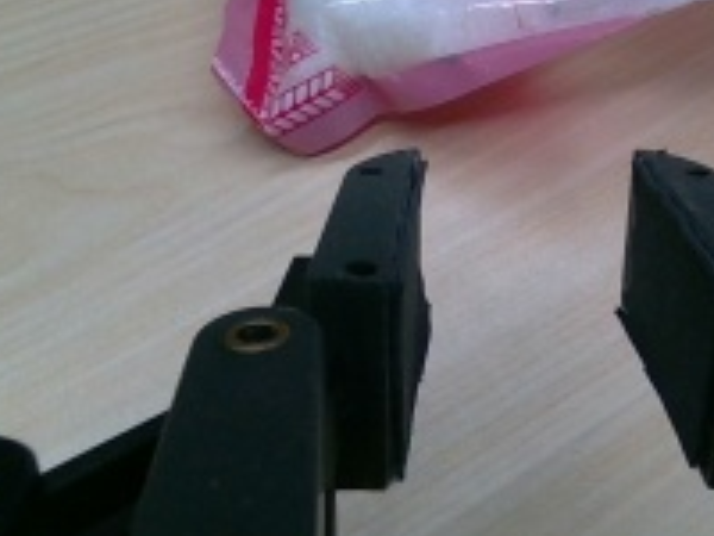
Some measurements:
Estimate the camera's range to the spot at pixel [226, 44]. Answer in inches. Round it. 7 in.
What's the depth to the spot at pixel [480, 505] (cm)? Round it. 14 cm.
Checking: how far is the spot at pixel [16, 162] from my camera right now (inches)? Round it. 7 in.
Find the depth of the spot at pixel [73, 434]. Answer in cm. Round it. 15 cm.
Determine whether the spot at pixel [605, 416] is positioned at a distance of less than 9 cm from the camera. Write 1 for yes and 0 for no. 0
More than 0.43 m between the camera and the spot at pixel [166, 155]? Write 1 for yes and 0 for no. 0
